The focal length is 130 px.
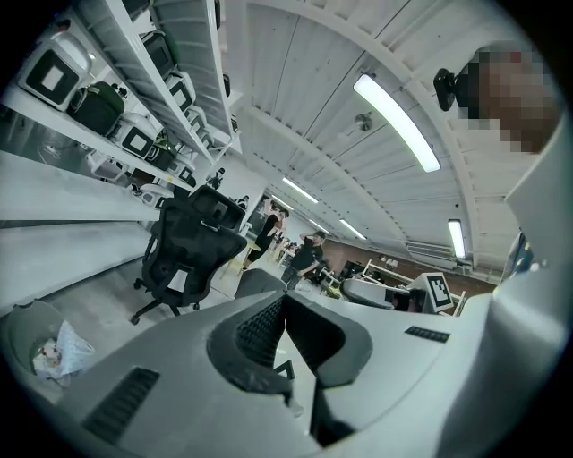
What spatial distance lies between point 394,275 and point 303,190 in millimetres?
3775

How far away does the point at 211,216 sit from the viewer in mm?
619

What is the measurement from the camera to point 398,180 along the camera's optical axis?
1.866m

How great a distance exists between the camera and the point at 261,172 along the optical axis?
472.9 cm

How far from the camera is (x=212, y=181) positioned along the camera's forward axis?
4.073 metres

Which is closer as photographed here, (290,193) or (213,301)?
(213,301)

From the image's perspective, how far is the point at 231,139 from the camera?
1.526 meters

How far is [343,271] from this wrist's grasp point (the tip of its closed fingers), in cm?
540.8

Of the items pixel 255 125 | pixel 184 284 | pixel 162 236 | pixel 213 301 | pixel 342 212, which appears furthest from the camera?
pixel 342 212

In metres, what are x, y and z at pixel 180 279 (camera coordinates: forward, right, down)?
(0.684, -0.658, 0.332)

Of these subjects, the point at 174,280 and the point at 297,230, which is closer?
the point at 174,280

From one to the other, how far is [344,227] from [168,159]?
5.154m

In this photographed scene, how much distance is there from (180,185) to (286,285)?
4.677 feet

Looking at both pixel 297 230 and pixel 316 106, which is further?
pixel 297 230

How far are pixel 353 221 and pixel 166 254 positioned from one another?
190.29 inches

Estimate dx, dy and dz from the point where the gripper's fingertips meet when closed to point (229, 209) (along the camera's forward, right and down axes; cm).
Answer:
(58.0, -31.1, -14.3)

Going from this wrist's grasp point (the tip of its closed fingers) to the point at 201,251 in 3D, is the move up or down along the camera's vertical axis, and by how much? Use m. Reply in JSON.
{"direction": "down", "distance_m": 0.099}

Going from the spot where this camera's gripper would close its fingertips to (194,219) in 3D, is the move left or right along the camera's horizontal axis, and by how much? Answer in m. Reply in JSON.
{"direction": "left", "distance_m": 0.474}

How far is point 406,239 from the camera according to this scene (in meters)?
3.172

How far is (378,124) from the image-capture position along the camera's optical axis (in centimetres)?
128.4

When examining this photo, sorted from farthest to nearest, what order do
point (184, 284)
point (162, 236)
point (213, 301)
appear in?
point (213, 301) > point (184, 284) > point (162, 236)

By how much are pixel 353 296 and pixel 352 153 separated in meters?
2.550

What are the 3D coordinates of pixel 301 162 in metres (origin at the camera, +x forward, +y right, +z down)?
(3.228, 0.383, -1.628)

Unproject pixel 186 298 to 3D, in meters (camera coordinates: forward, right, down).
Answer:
(0.717, -0.661, 0.480)

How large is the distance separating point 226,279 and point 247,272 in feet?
4.279

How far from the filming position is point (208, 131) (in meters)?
1.198

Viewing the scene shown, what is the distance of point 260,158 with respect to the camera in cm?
417.2
